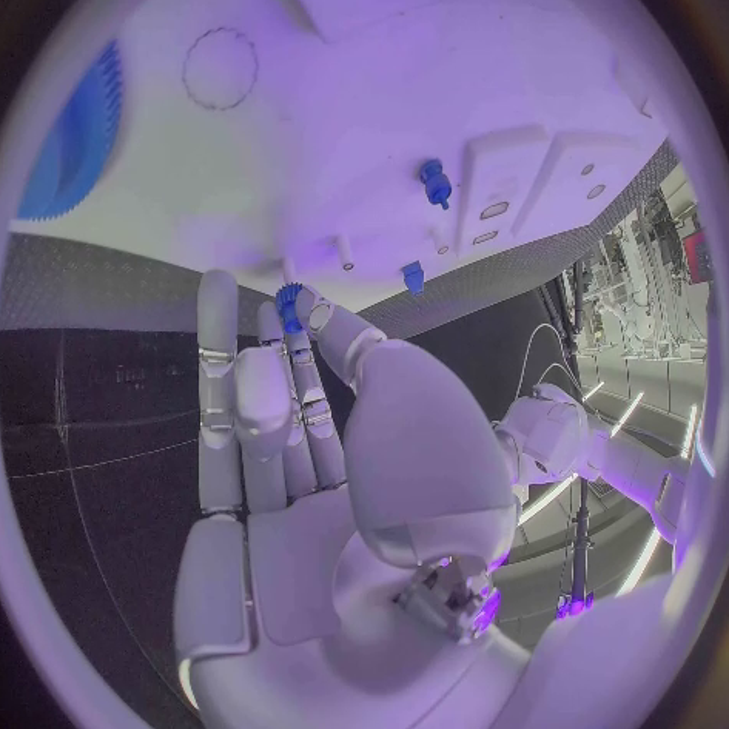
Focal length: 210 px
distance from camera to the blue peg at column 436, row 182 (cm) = 8.8
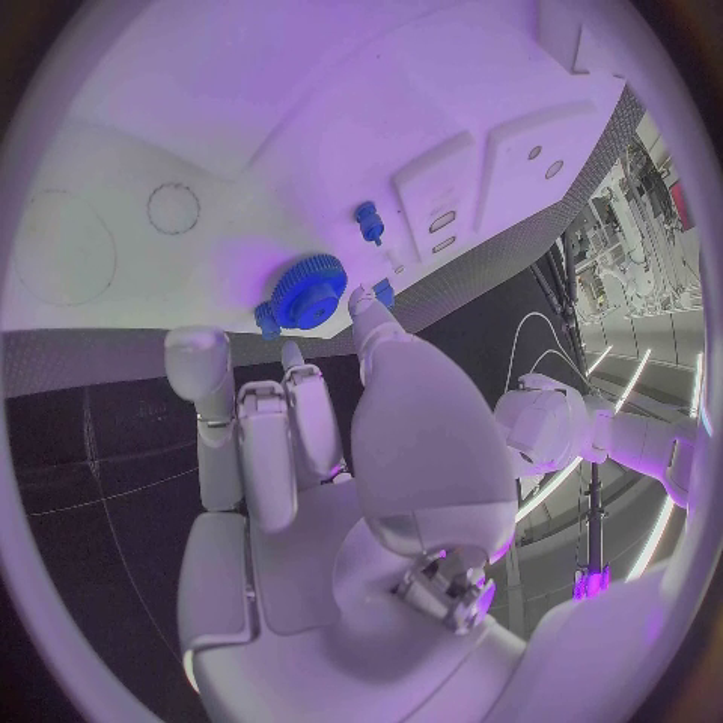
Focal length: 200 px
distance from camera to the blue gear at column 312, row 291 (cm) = 13.6
